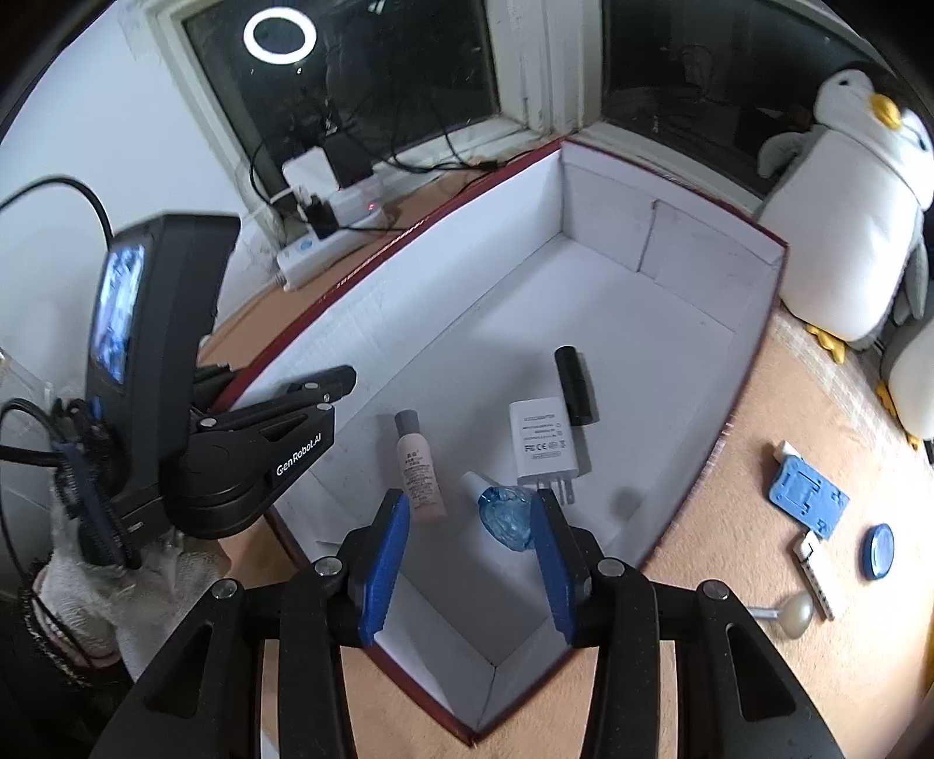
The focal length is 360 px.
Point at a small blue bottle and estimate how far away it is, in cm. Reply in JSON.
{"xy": [505, 517], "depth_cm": 19.1}
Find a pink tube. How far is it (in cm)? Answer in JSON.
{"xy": [418, 467], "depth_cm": 21.0}
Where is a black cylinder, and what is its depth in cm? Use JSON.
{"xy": [574, 386], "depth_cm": 22.1}
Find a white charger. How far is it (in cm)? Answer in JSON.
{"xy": [542, 441], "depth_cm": 20.0}
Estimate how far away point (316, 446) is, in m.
0.138
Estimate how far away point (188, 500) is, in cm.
8.2
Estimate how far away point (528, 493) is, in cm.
19.7
